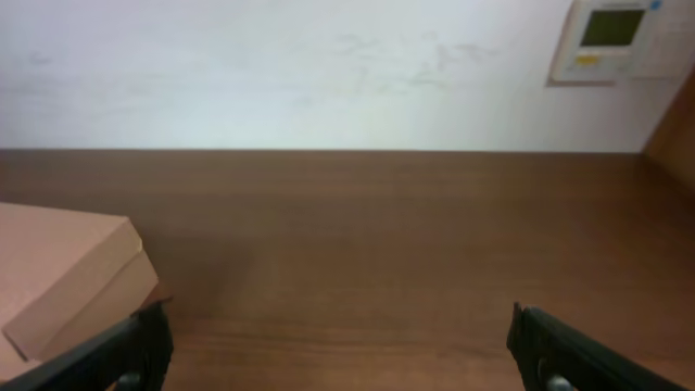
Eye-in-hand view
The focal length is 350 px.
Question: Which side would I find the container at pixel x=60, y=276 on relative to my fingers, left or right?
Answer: Left.

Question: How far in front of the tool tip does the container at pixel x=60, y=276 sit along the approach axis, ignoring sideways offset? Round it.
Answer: Approx. 16 cm.

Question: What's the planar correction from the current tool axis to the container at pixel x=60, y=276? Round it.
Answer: 24 cm left and 11 cm down.

